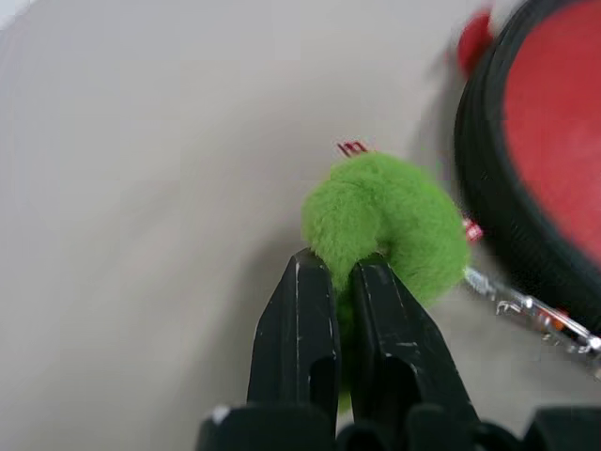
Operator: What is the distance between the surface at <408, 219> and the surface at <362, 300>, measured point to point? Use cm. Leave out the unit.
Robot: 3.0
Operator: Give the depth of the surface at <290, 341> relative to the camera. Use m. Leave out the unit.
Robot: 0.063
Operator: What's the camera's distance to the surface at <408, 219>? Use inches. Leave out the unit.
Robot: 3.6
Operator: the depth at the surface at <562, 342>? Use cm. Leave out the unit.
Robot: 11.0
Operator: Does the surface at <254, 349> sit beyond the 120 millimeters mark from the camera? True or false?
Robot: false
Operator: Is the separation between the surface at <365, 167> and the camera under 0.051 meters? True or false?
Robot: false
